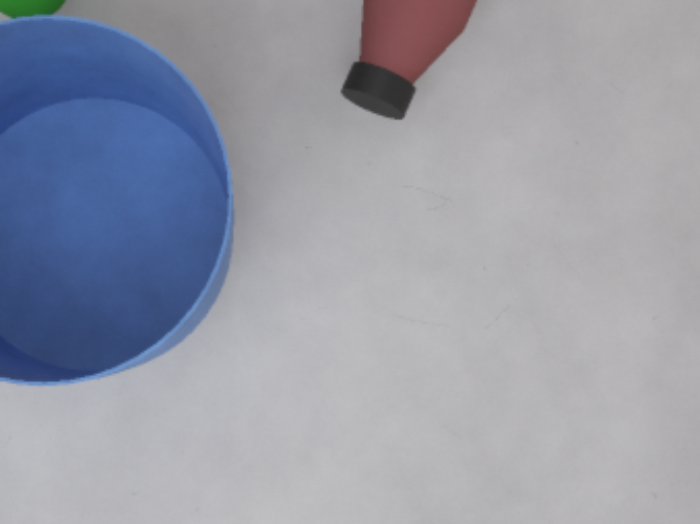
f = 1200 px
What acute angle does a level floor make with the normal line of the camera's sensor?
About 84°.
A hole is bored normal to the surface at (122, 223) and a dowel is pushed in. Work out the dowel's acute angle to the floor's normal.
About 0°.
